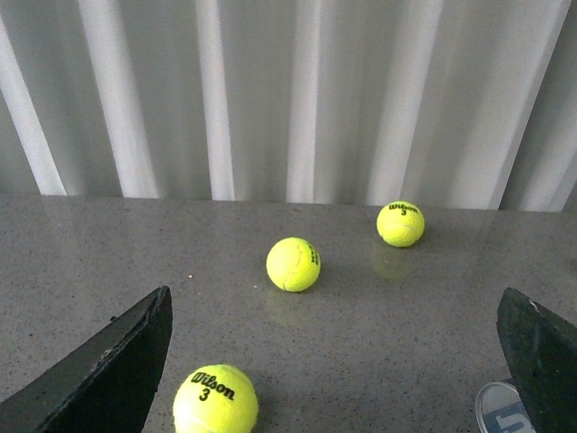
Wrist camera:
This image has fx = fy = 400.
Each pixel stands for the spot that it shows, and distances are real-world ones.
dist pixel (x=74, y=151) to pixel (x=24, y=202) ... 12.0 cm.
dist pixel (x=246, y=112) to pixel (x=385, y=348) ... 41.0 cm.
dist pixel (x=47, y=29) to pixel (x=129, y=173) ... 23.7 cm.
depth to pixel (x=24, y=202) ... 67.8 cm.
range offset pixel (x=74, y=151) behind pixel (x=47, y=29) ... 10.4 cm.
camera-to-pixel (x=385, y=348) distance ... 43.5 cm.
depth reading for pixel (x=246, y=112) ... 63.7 cm.
pixel (x=129, y=173) camera distance ... 68.8 cm.
